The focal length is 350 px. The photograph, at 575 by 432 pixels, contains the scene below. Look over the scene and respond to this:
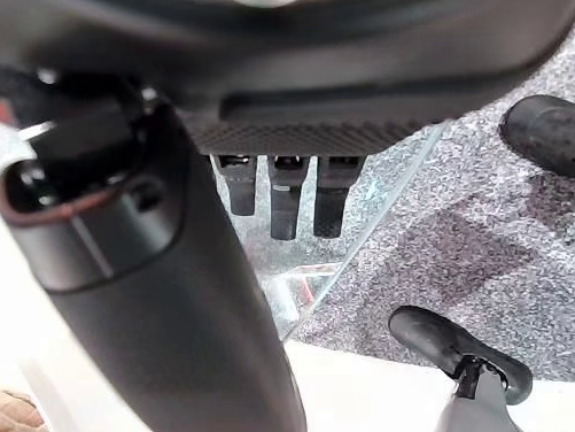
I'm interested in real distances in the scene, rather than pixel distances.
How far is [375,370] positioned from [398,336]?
9.7 centimetres

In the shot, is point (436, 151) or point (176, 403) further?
point (436, 151)

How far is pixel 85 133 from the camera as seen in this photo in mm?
51

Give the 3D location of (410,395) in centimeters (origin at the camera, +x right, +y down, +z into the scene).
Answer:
(20.6, 30.3, 58.4)

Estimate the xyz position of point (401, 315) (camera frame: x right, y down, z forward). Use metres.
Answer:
(0.178, 0.157, 0.555)

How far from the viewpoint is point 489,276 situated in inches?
20.43

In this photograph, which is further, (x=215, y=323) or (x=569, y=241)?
(x=569, y=241)

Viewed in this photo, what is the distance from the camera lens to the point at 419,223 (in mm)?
546

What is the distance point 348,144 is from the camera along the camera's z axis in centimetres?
8.4

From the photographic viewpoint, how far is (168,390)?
2.82 inches

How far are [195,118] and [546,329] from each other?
0.60m

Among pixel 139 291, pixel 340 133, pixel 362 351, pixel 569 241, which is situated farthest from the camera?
pixel 362 351

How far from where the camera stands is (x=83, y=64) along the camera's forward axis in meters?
0.05

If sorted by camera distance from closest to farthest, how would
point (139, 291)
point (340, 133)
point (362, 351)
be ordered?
1. point (139, 291)
2. point (340, 133)
3. point (362, 351)

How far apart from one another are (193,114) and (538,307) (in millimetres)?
587

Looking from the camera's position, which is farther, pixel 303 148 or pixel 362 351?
pixel 362 351

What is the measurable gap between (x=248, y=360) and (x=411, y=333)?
52.4 cm

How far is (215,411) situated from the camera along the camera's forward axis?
80mm

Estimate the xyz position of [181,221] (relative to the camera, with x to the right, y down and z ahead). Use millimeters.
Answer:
(-19, 1, 61)

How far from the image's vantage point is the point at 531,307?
50.4 centimetres

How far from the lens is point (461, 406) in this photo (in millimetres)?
382

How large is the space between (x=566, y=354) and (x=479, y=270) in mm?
156

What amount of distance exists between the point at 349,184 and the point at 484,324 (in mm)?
491
